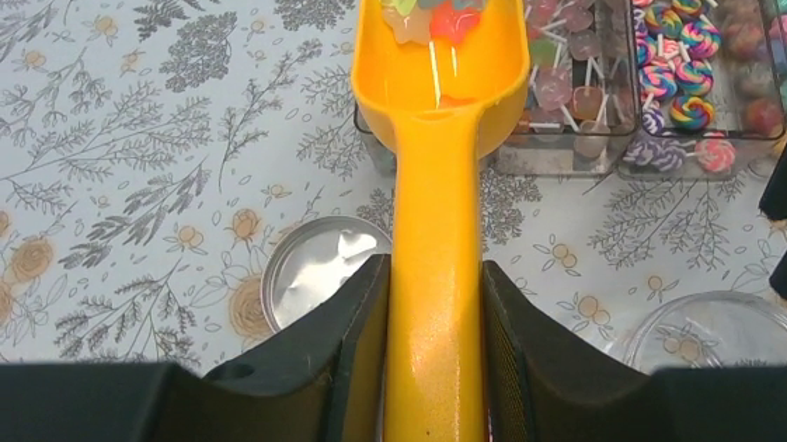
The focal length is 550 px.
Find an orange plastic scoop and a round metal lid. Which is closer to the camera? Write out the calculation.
Orange plastic scoop: at (435, 414), depth ≈ 11.2 cm
Round metal lid: at (319, 254), depth ≈ 34.4 cm
Compare the depths: 11.2 < 34.4
Answer: orange plastic scoop
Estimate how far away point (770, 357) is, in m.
0.31
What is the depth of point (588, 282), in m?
0.33
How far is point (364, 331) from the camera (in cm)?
9.4
